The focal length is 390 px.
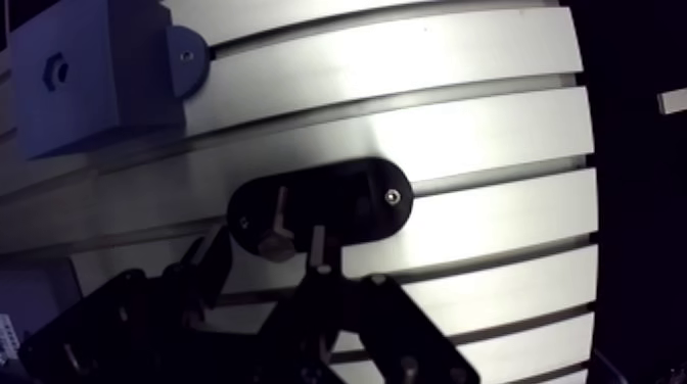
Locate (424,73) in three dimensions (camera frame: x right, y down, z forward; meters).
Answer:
(0.046, -0.070, 0.201)

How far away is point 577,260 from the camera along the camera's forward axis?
0.703 feet

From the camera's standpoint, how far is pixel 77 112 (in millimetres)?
150

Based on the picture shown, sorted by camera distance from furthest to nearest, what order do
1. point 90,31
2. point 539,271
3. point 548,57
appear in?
point 539,271, point 548,57, point 90,31

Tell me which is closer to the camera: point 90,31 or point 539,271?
point 90,31

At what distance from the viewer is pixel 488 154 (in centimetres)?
20.7

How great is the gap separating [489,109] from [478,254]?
84 millimetres

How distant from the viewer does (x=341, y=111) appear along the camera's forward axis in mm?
217

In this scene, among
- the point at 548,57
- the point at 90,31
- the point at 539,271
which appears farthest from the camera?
the point at 539,271

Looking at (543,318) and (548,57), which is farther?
(543,318)

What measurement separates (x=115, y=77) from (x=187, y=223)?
113 mm

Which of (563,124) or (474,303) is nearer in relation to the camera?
(563,124)

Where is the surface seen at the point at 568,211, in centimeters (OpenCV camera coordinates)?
(13.9, 0.6, 20.9)

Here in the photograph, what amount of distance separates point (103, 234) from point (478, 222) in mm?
245

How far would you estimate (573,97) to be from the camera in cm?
19.6

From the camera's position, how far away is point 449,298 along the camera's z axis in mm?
226

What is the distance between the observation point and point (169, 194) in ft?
0.746

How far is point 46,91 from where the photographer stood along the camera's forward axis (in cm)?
14.8

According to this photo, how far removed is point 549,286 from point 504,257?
38 mm

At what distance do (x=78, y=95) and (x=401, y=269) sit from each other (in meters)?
0.195

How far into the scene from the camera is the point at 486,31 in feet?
0.636

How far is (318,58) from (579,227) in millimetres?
186

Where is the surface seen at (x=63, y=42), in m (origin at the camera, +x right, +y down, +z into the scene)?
(-0.133, -0.078, 0.143)
